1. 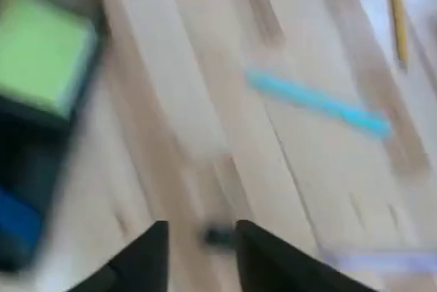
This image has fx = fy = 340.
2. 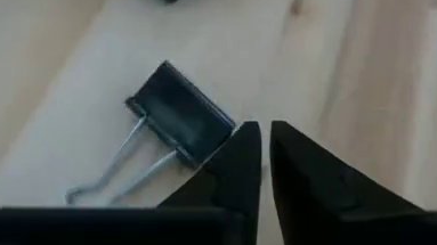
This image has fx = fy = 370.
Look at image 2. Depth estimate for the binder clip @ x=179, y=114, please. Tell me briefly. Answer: 129 mm from the camera.
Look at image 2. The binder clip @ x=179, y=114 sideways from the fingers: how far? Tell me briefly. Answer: About 29 mm left.
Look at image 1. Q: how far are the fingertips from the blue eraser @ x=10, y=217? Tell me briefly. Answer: Around 178 mm to the blue eraser @ x=10, y=217.
